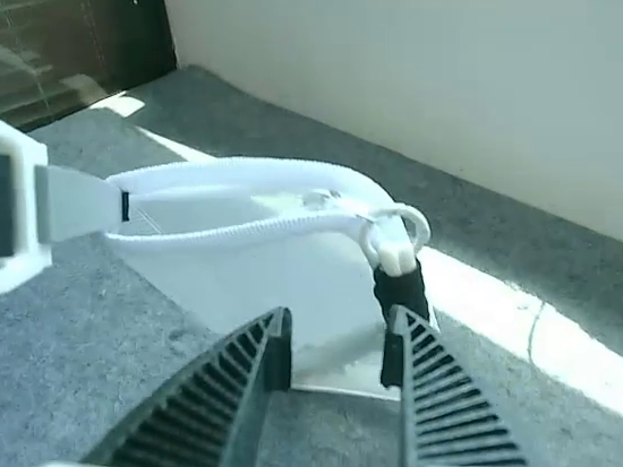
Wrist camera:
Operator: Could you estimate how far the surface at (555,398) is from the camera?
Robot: Its depth is about 349 millimetres.
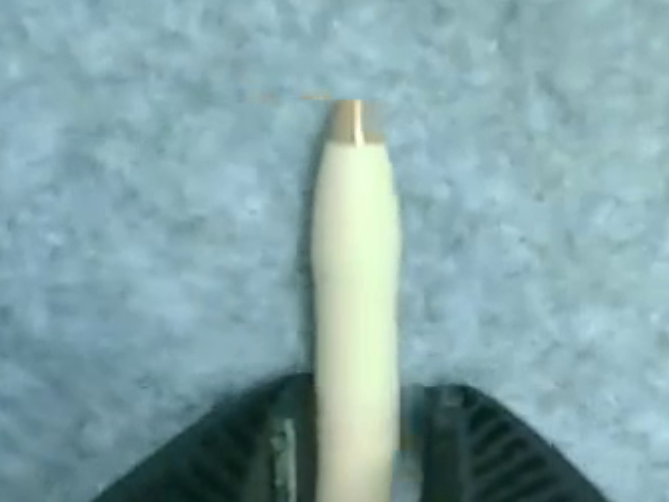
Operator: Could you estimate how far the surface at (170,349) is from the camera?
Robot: Its depth is about 108 millimetres.
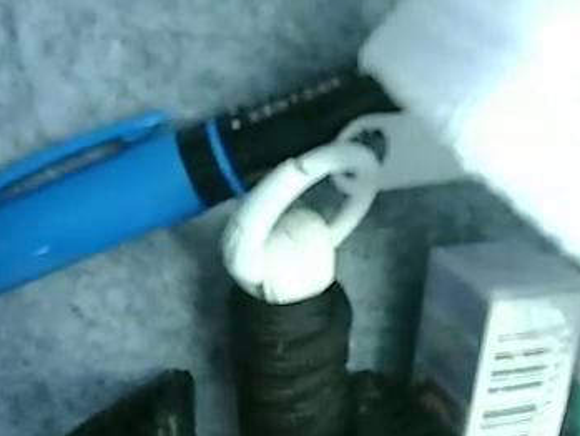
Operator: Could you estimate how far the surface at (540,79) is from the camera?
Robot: Its depth is about 60 millimetres.
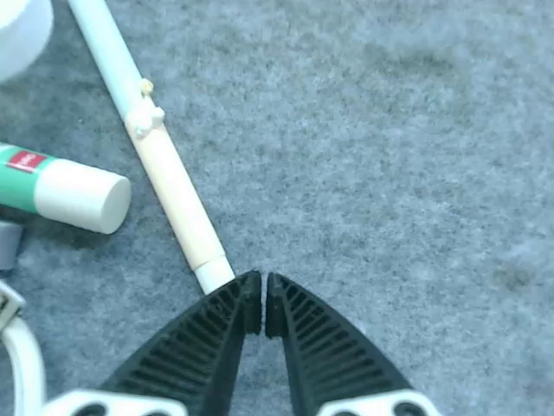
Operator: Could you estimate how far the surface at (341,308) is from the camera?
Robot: Its depth is about 135 millimetres.
